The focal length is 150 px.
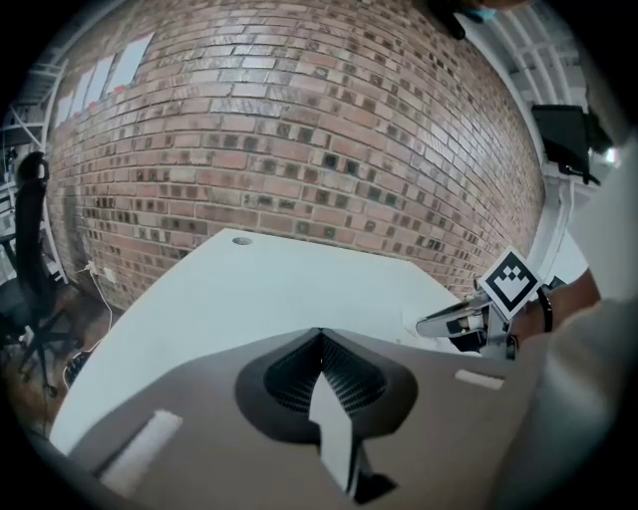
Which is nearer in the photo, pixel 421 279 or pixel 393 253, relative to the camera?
pixel 421 279

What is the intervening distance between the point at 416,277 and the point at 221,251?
24.46 inches

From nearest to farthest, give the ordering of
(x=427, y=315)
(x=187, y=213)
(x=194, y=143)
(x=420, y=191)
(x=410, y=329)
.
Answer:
(x=410, y=329), (x=427, y=315), (x=194, y=143), (x=187, y=213), (x=420, y=191)

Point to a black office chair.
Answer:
(25, 290)

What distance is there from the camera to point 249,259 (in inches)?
13.04

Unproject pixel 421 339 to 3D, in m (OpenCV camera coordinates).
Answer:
(0.184, 0.152, 0.217)

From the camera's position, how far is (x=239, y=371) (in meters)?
0.05

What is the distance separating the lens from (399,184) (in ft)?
1.66

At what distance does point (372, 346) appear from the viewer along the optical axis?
0.07 meters

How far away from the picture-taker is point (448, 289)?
834mm

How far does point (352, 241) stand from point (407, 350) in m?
0.53

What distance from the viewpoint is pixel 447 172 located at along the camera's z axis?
0.50m

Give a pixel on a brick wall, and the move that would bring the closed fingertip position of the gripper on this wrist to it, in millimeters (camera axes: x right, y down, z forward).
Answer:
(299, 130), offset (-66, -439, 279)

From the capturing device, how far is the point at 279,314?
8.42 inches

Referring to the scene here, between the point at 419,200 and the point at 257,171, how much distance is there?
24.73 inches

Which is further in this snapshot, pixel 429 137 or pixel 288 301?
pixel 429 137

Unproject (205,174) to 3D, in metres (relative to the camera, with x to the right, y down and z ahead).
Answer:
(-0.368, -0.262, 0.392)

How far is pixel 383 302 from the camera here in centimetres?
30.9

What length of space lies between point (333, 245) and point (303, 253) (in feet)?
0.55
